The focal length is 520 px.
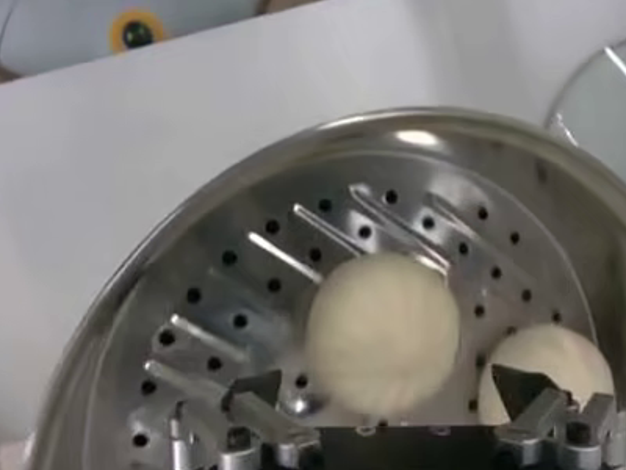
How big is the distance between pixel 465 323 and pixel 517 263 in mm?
46

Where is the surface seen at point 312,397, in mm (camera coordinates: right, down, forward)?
(0, 82, 260)

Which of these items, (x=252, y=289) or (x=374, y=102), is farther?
(x=374, y=102)

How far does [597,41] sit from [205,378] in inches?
18.32

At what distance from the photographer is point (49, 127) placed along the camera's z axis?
0.370 m

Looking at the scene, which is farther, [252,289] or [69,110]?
[69,110]

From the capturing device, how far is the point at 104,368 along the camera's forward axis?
8.93 inches

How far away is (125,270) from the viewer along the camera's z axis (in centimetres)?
16.6

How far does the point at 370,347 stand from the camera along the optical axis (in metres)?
0.218

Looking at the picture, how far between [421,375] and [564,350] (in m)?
0.090

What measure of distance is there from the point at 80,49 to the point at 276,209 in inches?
29.10

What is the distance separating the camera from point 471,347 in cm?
27.6

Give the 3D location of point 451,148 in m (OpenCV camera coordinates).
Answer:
(0.071, -0.044, 0.260)

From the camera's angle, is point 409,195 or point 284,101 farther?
point 284,101

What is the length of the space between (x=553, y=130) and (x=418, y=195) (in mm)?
264

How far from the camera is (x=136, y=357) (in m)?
0.234

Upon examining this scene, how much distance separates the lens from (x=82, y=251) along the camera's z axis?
0.373 metres

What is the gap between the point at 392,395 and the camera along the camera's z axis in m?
0.220

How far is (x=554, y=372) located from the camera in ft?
0.817

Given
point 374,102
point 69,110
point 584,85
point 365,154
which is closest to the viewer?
point 365,154

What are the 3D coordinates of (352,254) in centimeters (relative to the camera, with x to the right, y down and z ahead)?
(2.1, 1.0, 26.0)

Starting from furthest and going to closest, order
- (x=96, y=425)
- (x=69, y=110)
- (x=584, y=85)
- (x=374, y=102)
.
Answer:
(x=584, y=85) > (x=374, y=102) > (x=69, y=110) > (x=96, y=425)

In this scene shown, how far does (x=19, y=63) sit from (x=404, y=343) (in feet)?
2.803
